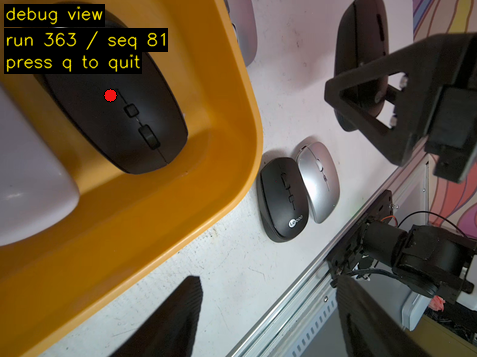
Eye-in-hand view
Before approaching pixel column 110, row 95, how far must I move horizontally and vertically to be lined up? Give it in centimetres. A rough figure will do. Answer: 9 cm to the left and 7 cm up
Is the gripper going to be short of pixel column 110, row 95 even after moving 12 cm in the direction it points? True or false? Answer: false
